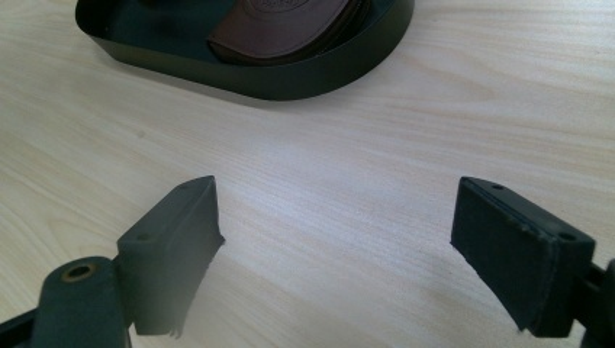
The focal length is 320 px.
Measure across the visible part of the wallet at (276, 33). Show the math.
Physical size ≈ 8.8 cm
Opposite edges: (211, 33), (347, 33)
Size in the image = 347 − 211 = 136 px
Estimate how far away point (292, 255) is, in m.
0.155
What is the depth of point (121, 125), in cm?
23.4
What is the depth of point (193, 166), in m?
0.197
